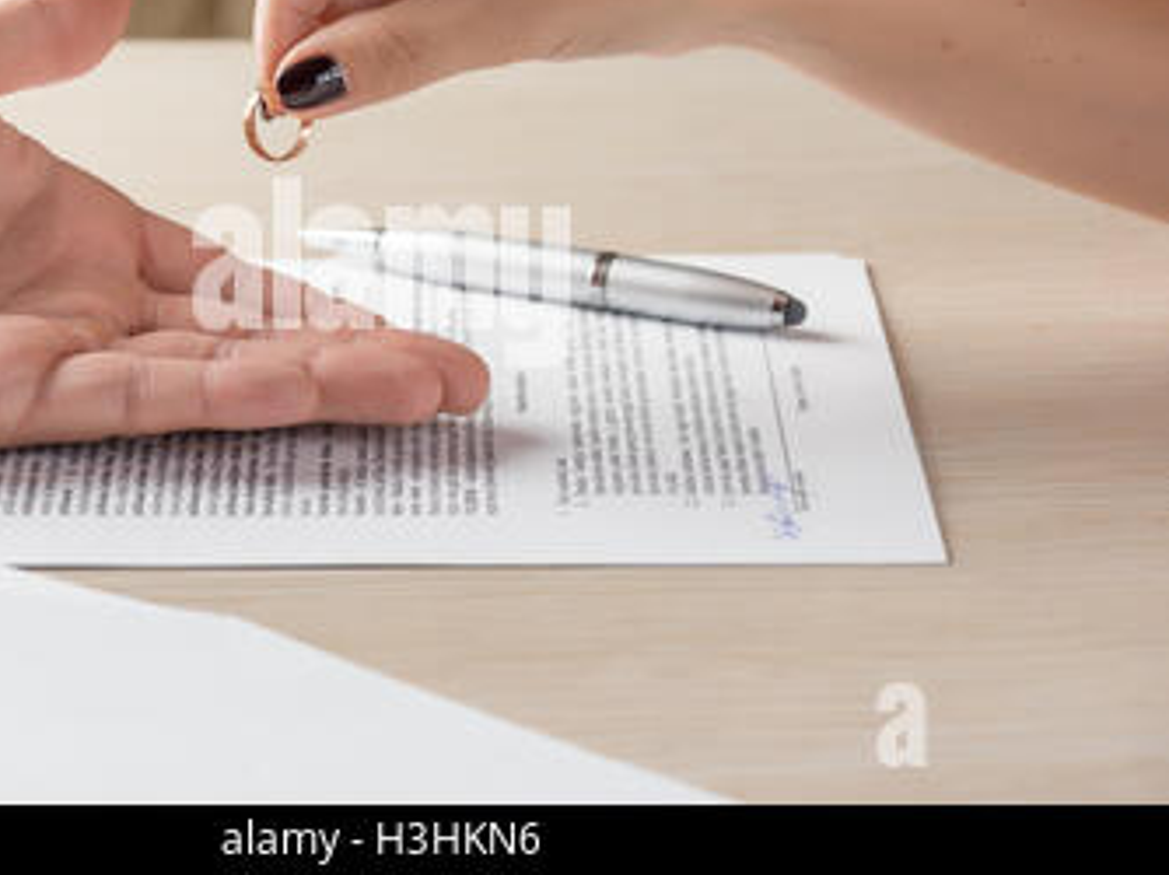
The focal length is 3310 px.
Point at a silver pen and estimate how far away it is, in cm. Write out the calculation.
Position in the image: (568, 278)
Opposite edges: (302, 236), (806, 313)
Size in the image = √((806 - 302)² + (313 - 236)²) = 510 px
Actual size ≈ 13.0 cm
Distance = focal length × actual size / size in the image = 3310 × 13.0 / 510 = 84.4 cm
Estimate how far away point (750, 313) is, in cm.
83.0
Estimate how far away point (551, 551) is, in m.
0.729
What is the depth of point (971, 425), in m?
0.789
